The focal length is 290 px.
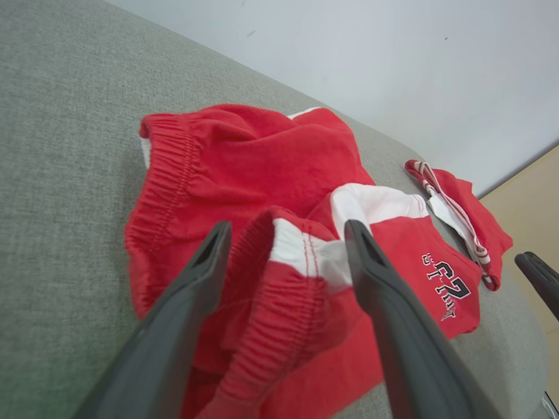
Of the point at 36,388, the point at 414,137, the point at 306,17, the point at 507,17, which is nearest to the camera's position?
the point at 36,388

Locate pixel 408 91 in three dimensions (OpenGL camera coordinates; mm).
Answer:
(299, 274, -656)

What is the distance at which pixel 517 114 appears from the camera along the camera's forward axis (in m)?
0.813

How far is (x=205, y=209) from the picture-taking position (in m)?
0.136

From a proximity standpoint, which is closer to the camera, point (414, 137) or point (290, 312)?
point (290, 312)

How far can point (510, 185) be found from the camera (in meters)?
1.041

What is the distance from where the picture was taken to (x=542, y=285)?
0.195m

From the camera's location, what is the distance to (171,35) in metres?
0.264

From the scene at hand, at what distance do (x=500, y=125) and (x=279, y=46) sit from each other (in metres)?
0.748

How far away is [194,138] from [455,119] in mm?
846

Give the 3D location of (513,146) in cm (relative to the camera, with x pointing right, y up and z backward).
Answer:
(81.5, 22.0, -95.3)

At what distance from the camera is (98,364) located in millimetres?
95

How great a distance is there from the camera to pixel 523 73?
695 millimetres

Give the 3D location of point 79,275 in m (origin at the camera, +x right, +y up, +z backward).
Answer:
(-0.077, -0.026, -0.106)

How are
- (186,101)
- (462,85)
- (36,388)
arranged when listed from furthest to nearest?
(462,85)
(186,101)
(36,388)

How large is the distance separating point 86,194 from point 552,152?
134.3cm

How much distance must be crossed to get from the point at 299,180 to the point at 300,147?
20 mm

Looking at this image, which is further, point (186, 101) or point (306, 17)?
point (306, 17)

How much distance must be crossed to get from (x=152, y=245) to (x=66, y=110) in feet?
0.302

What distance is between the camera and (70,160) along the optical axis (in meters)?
0.131

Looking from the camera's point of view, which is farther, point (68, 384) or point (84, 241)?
point (84, 241)

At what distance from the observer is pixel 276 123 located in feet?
0.577

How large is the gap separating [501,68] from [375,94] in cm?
33.5
